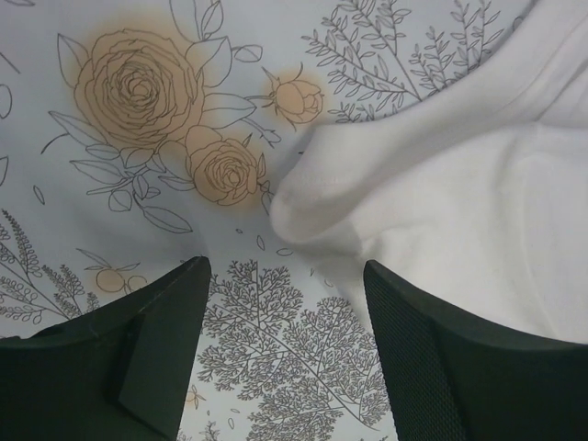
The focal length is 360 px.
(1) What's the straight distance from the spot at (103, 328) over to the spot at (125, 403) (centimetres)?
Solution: Around 1.6 centimetres.
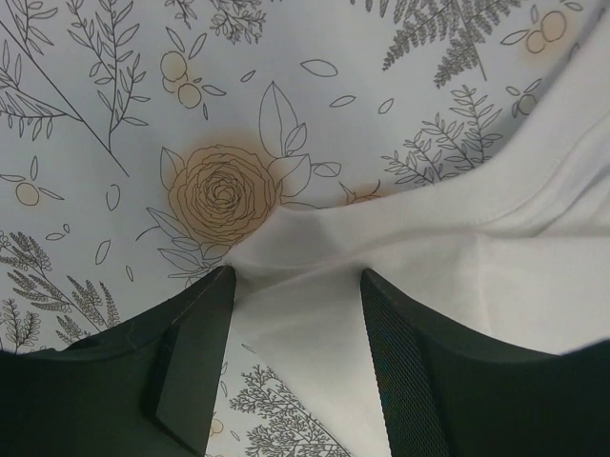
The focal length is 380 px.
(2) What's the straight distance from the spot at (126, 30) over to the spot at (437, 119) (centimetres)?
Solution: Around 11.0 centimetres.
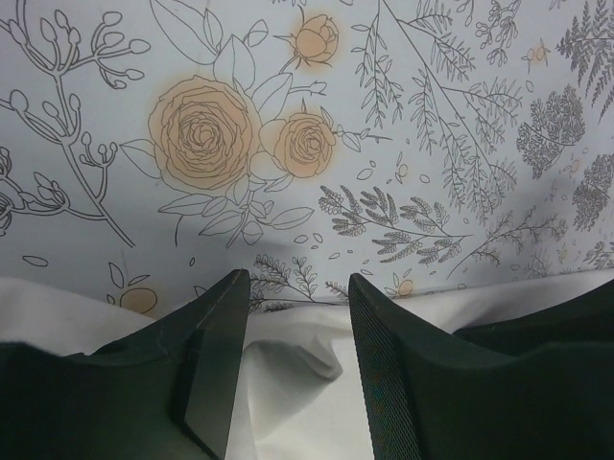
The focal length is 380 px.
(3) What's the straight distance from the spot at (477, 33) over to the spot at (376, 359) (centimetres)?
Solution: Around 17.1 centimetres.
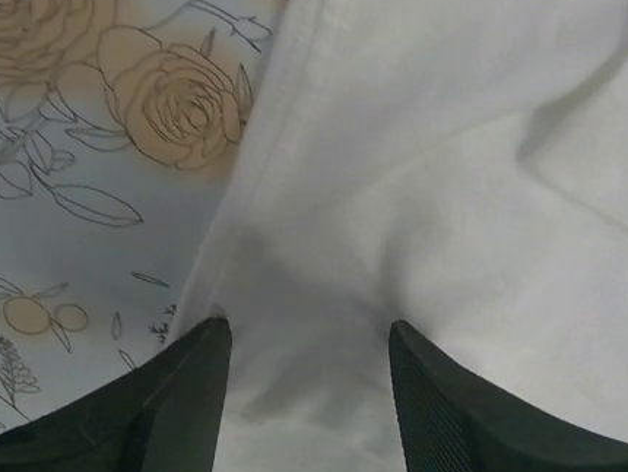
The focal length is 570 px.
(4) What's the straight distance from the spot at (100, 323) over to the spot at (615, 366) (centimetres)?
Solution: Around 14.8 centimetres.
